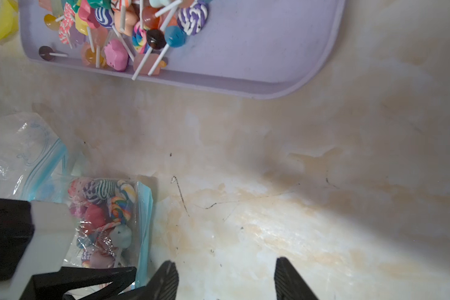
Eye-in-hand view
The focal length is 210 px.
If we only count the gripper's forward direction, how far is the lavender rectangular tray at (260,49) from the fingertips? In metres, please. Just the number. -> 0.084
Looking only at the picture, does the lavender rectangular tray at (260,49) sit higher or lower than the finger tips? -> higher
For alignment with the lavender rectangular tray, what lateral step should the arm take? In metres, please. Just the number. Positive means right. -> 0.021
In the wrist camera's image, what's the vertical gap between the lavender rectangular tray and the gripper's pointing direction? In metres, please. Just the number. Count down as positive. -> -0.086
